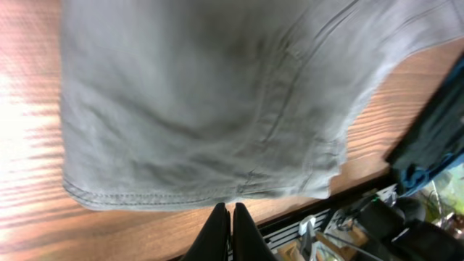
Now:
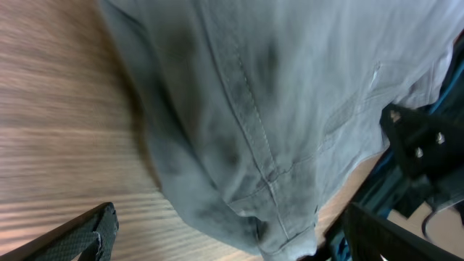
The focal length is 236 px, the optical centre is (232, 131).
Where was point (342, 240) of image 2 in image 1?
[411, 165]
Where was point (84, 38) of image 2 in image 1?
out of view
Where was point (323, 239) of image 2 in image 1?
[384, 164]
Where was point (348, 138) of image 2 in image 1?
[388, 24]
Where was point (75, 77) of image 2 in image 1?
out of view
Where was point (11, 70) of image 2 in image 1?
out of view
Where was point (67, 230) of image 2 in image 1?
on the gripper
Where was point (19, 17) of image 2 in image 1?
out of view
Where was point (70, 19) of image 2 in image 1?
out of view
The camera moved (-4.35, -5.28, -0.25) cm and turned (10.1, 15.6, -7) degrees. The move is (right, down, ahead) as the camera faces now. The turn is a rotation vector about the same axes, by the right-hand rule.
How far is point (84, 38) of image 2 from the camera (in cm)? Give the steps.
Match in image 1: out of view, so can't triangulate
Estimated depth: about 8.2 cm
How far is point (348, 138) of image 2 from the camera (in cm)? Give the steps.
Match in image 1: (388, 24)
Lens distortion: small
Without the rotation = (388, 24) rotated by (-10.1, -15.6, 7) degrees = (310, 93)
Parallax in y = 93 - 138 = -45 px
Pixels from centre = 93 - 131 = -38 px
Depth = (focal length * move down - pixels from centre * move ahead) / parallax = (236 * (-5.28) - (-38) * (-0.25)) / (-45) = (-1246.08 - 9.5) / (-45) = -1255.58 / (-45) = 27.9 cm
